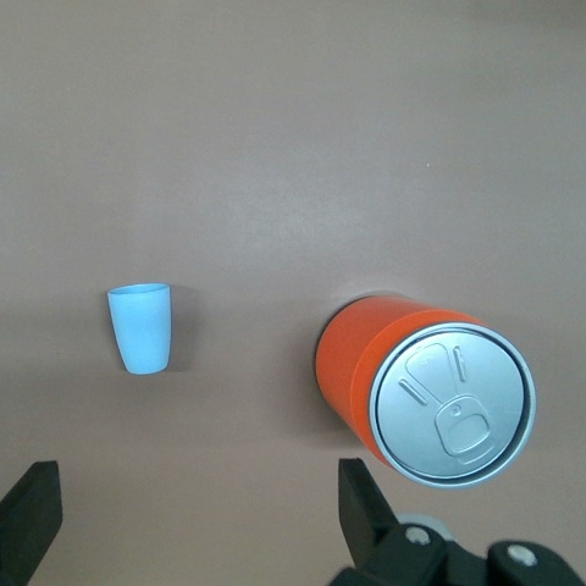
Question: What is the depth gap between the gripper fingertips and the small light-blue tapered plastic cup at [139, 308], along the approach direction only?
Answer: Approx. 41.4 cm.

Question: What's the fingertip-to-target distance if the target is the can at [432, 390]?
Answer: 35.4 cm.

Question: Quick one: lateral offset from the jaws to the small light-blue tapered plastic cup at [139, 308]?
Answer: 9.6 cm to the left.

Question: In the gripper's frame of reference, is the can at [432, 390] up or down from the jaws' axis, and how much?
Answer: 6.4 cm down.

